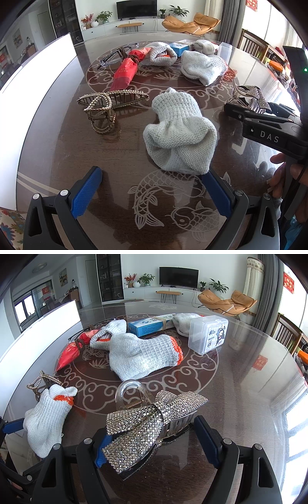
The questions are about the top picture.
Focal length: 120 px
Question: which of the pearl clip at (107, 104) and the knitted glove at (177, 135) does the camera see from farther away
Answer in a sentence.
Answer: I think the pearl clip.

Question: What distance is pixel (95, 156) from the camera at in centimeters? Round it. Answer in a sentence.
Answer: Pixel (95, 156) sits about 12 cm away.

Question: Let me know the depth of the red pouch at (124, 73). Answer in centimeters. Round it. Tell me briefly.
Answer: 15 cm from the camera.

